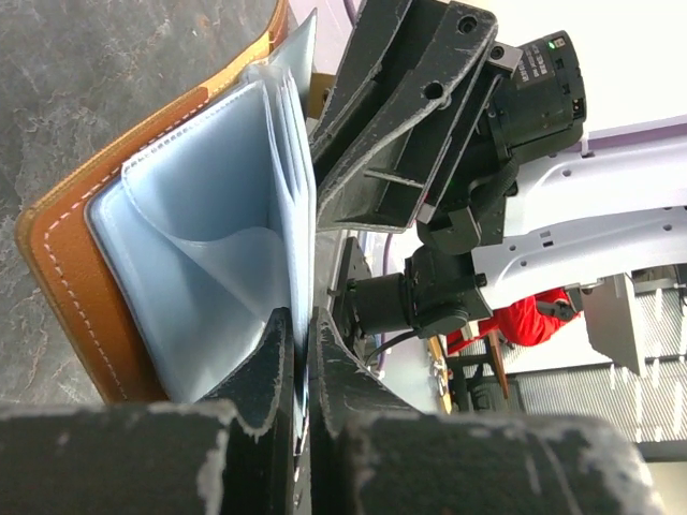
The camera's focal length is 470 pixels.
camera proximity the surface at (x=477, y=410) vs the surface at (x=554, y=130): surface at (x=554, y=130)
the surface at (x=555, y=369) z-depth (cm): 421
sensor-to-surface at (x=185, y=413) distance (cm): 3
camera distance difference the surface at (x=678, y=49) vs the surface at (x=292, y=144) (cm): 48
